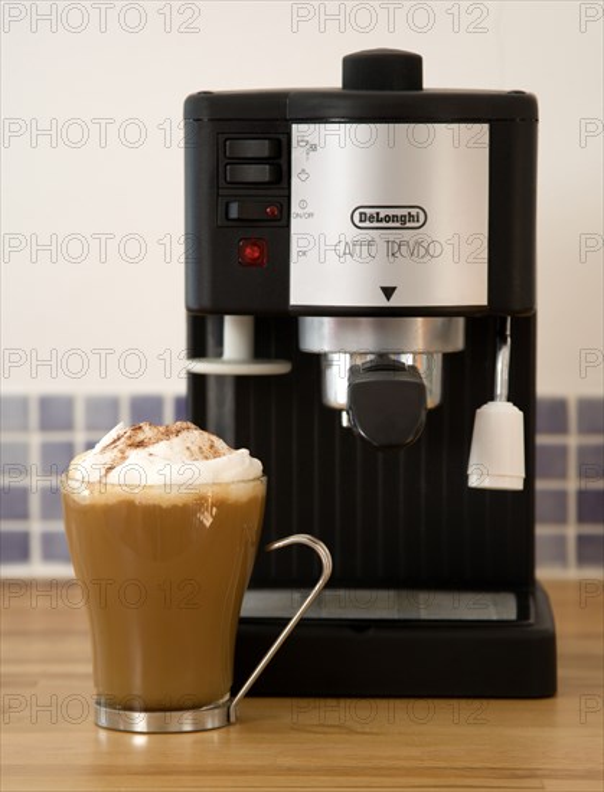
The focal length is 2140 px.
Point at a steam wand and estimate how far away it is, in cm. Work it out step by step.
Position in the image: (498, 431)
Opposite edges: (495, 488), (506, 317)
Apparent size = √((506 - 495)² + (488 - 317)²) = 171 px
Physical size ≈ 7.7 cm
Depth = focal length · physical size / apparent size = 2140 · 7.7 / 171 = 96.4 cm
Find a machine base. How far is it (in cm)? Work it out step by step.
Position in the image: (404, 657)
Opposite edges: (237, 660), (554, 654)
Apparent size = √((554 - 237)² + (660 - 654)²) = 317 px
Physical size ≈ 14.2 cm
Depth = focal length · physical size / apparent size = 2140 · 14.2 / 317 = 95.9 cm
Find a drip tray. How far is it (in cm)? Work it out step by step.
Position in the image: (382, 604)
Opposite edges: (244, 604), (518, 606)
Apparent size = √((518 - 244)² + (606 - 604)²) = 274 px
Physical size ≈ 12.7 cm
Depth = focal length · physical size / apparent size = 2140 · 12.7 / 274 = 99.2 cm
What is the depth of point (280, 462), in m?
1.02
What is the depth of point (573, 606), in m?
1.14
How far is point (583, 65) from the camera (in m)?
1.18
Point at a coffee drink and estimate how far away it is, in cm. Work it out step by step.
Position in the image: (163, 560)
Opposite edges: (157, 710), (163, 428)
Apparent size = √((163 - 157)² + (710 - 428)²) = 282 px
Physical size ≈ 12.1 cm
Depth = focal length · physical size / apparent size = 2140 · 12.1 / 282 = 91.8 cm
